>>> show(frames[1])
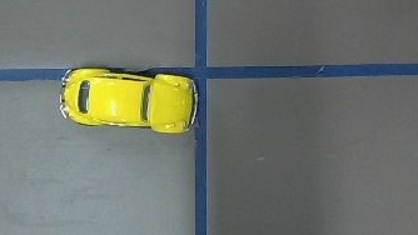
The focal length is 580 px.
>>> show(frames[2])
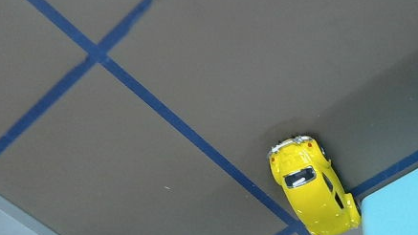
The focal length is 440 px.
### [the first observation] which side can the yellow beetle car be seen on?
Left

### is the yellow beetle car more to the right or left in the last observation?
Right

